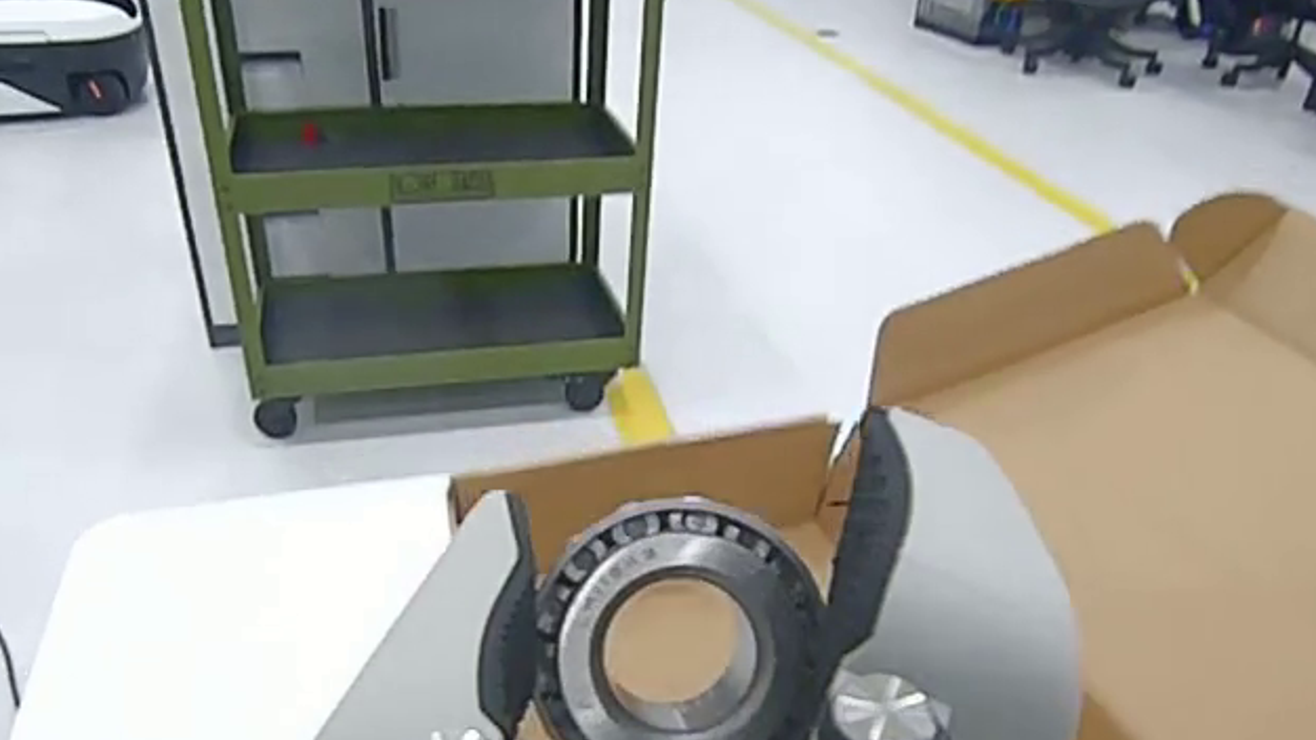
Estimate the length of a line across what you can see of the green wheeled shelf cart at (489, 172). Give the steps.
Physical span ≈ 62.2 cm
Edges: (211, 172), (650, 172)
Apparent span = 650 - 211 = 439 px
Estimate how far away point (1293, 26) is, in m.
3.128
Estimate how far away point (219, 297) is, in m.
1.857
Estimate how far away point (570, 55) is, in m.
1.641
